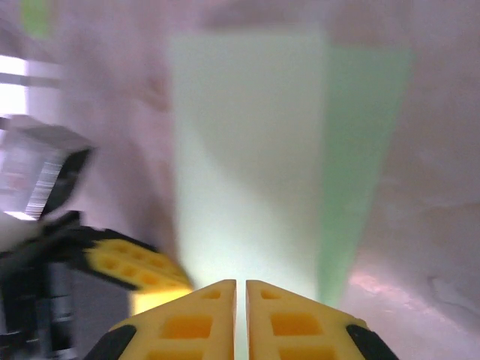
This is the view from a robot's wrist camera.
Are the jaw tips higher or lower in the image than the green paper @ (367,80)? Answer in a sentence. The jaw tips are lower in the image.
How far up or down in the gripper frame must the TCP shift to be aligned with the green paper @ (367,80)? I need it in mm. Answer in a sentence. In the tool frame, the vertical correction needed to align with the green paper @ (367,80) is 61 millimetres up.
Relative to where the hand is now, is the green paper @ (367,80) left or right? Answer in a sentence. The green paper @ (367,80) lies to the gripper's right.
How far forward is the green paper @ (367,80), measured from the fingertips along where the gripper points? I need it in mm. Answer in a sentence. Projected onto the approach axis, the distance from the fingertips to the green paper @ (367,80) comes to 35 millimetres.
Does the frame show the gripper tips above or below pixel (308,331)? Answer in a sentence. The gripper tips appear above pixel (308,331) in the frame.
